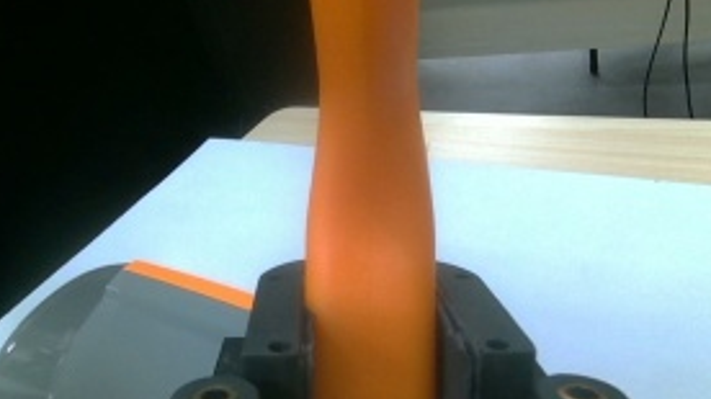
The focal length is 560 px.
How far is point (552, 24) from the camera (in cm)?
130.9
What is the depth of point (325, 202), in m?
0.087
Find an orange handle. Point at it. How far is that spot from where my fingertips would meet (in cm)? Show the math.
Where the fingertips would meet: pixel (357, 306), depth: about 11.2 cm
Orange handle: pixel (369, 225), depth: about 8.4 cm
Forward = object depth - fingertip depth = 8.4 - 11.2 = -2.8 cm
Right of the fingertips: about 0.0 cm
Down from the fingertips: about -1.4 cm
Straight-line distance = sqrt(forward^2 + right^2 + down^2) = sqrt((-2.8)^2 + 0.0^2 + (-1.4)^2) = 3.1 cm
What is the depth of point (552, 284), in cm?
29.3
